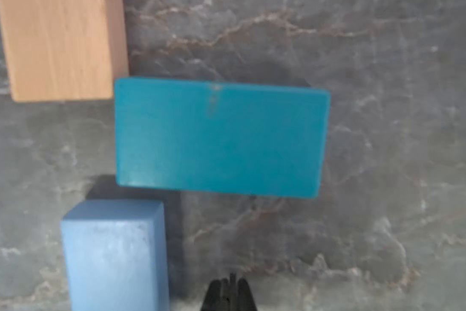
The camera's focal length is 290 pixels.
Prompt: How long is the teal block near column 201, row 136, measured along its longest visible side in inches?
Response: ~2.3 inches

Prompt: Planning a pinch grasp: is the teal block near column 201, row 136 narrower than the 2 inches finger gap? Reply YES or NO.
Response: YES

Prompt: Give the depth of the light blue block near column 113, row 232 relative to the camera. In inches, please.
Response: ~3.4 inches

Prompt: How far would I have to move to get from the light blue block near column 113, row 232 to the teal block near column 201, row 136 in a straight line in inches?
Response: ~1.5 inches

Prompt: What distance separates the teal block near column 201, row 136 from the camera in inches?
Response: ~3.2 inches

